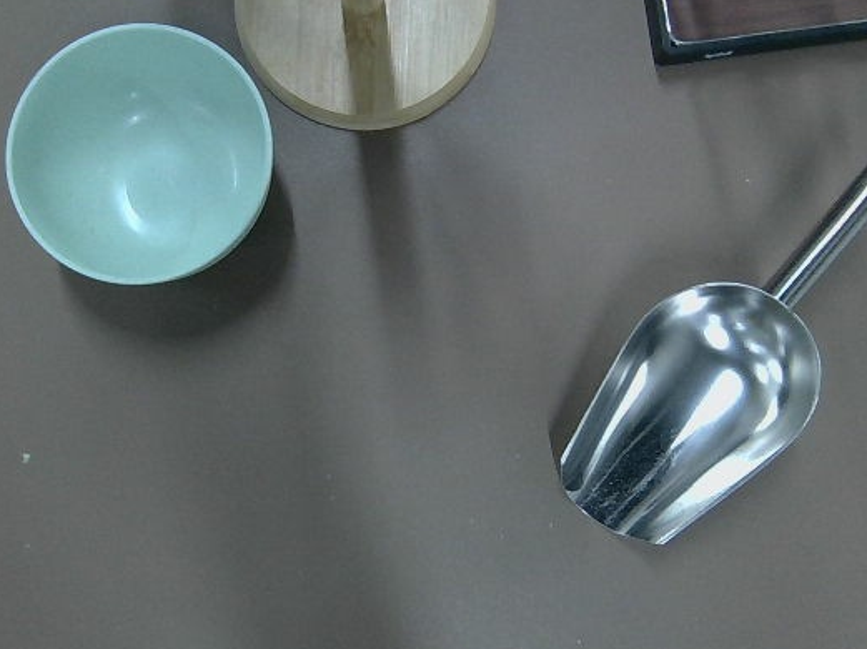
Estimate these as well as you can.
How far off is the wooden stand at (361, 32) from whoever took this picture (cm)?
Approximately 43.5 cm
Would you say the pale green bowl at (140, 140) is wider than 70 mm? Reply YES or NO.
YES
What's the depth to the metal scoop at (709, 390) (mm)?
Approximately 405 mm
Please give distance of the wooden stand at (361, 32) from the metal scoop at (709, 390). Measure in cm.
Approximately 27.5 cm
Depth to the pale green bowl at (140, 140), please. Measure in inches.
Approximately 17.0 in
